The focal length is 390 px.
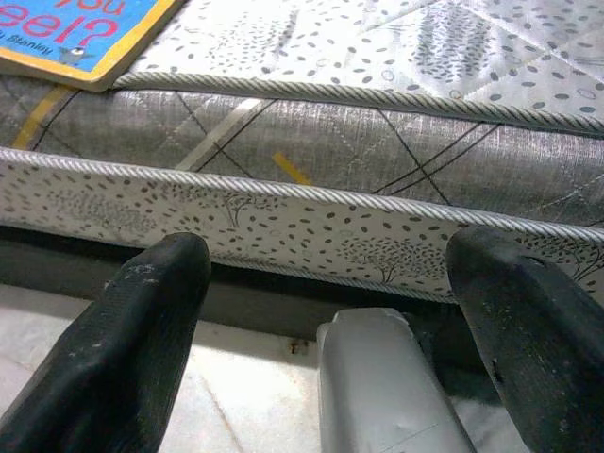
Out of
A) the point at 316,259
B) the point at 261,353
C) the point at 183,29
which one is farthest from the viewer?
the point at 261,353

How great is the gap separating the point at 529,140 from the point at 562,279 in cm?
20.4

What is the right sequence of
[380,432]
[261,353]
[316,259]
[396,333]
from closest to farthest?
[380,432] → [396,333] → [316,259] → [261,353]

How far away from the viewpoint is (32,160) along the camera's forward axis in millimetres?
326

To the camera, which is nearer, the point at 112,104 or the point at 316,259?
the point at 112,104

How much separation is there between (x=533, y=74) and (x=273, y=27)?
0.631ft

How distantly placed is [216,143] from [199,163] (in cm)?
2.5

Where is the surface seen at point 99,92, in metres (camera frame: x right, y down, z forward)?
(-0.150, -0.100, 0.280)

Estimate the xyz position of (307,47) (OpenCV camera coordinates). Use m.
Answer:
(0.002, -0.135, 0.284)

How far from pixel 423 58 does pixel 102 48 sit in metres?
0.24

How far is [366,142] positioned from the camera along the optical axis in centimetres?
25.4

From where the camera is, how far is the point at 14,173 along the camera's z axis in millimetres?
347

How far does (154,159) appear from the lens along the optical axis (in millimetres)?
305

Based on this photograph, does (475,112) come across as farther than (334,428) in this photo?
Yes

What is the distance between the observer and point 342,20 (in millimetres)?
302

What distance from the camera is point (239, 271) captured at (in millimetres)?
433

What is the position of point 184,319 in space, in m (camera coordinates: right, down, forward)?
(-0.025, 0.019, 0.081)

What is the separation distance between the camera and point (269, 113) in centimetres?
26.1

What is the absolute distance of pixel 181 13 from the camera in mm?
319

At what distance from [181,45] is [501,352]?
304mm

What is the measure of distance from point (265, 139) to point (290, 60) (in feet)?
0.20

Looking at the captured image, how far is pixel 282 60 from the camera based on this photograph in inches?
10.92
